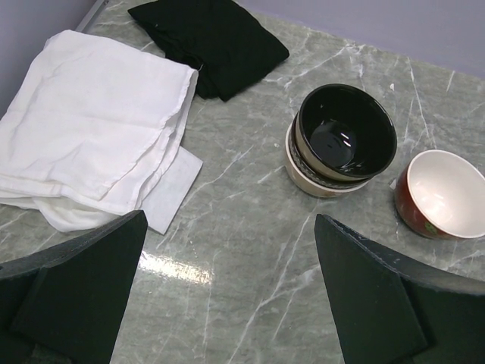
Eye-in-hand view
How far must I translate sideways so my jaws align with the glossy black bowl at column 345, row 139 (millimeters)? 129 mm right
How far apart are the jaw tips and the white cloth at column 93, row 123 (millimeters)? 287 mm
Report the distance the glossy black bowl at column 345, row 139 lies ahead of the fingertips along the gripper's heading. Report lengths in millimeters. 187 mm
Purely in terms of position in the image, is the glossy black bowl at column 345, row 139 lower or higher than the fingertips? higher
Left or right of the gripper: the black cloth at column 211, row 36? left
